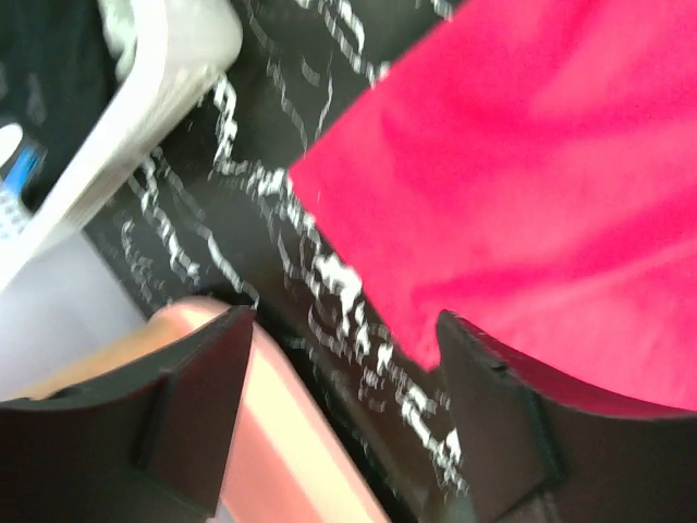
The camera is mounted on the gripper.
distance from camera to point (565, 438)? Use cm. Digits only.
6.2
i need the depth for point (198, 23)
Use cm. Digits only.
21.7
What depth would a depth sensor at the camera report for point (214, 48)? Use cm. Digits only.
23.6
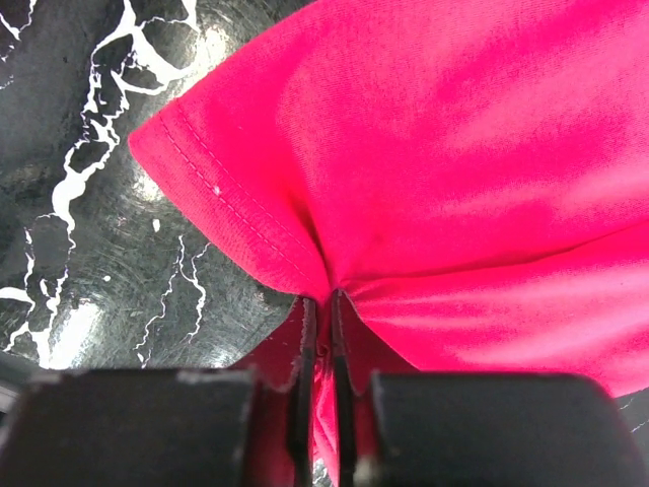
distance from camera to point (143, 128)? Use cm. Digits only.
11.6
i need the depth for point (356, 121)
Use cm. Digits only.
12.5
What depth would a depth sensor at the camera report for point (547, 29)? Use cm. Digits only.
11.5
